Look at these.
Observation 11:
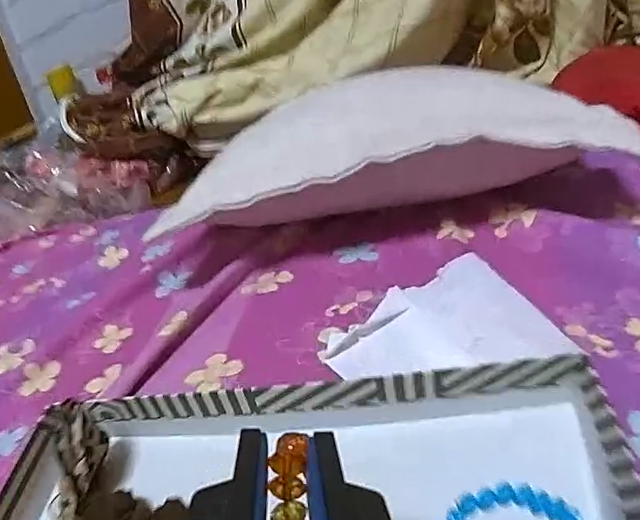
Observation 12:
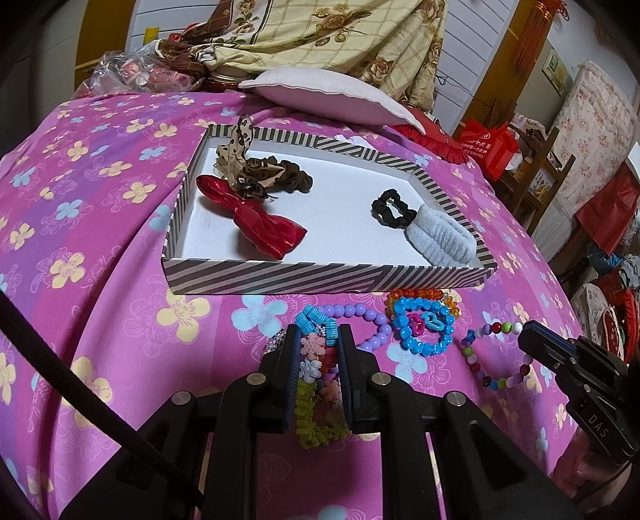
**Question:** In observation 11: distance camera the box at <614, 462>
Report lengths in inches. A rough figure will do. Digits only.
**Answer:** 7

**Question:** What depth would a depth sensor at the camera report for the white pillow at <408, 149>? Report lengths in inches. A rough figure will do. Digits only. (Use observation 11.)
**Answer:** 15

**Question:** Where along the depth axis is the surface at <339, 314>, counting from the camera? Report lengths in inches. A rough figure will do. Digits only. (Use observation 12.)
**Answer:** 7

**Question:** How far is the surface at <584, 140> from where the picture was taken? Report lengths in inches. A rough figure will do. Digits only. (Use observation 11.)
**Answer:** 14

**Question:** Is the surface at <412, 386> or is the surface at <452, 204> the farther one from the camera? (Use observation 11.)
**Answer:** surface at <452, 204>

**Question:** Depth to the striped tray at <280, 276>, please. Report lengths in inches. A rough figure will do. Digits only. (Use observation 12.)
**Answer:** 6

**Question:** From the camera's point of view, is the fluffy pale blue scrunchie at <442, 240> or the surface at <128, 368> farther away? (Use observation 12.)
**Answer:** fluffy pale blue scrunchie at <442, 240>

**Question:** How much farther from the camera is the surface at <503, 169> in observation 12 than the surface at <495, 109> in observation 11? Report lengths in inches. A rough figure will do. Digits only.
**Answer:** 21

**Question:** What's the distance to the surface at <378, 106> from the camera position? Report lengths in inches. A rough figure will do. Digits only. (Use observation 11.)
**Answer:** 16

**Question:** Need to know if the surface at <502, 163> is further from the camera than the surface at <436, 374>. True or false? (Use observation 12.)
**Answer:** true

